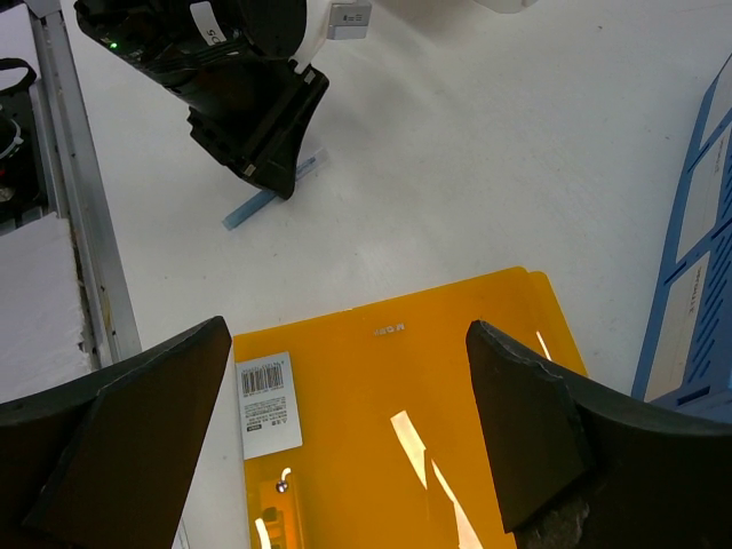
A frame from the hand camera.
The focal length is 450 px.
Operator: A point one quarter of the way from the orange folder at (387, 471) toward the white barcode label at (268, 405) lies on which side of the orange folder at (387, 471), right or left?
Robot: left
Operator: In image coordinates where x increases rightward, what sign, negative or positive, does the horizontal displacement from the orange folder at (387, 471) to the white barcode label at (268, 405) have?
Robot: negative
